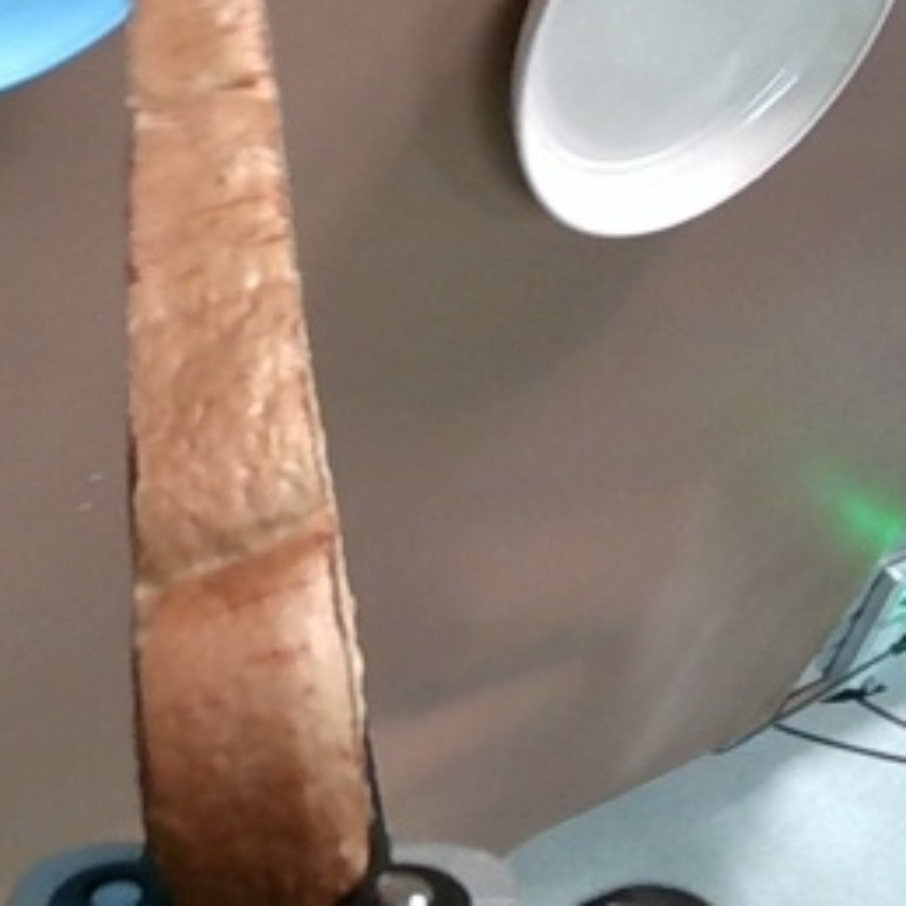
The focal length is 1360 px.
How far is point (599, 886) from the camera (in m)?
1.279
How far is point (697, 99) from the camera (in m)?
0.562
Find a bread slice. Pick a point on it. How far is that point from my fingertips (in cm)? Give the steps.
Where the fingertips would meet: at (279, 786), depth: about 16.4 cm
Bread slice: at (250, 659), depth: about 11.1 cm
Ahead = object depth - fingertip depth = 11.1 - 16.4 = -5.3 cm
Right of the fingertips: about 0.1 cm
Down from the fingertips: about -3.1 cm
Distance = sqrt(ahead^2 + right^2 + down^2) = sqrt((-5.3)^2 + 0.1^2 + (-3.1)^2) = 6.1 cm
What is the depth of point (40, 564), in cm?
54.3
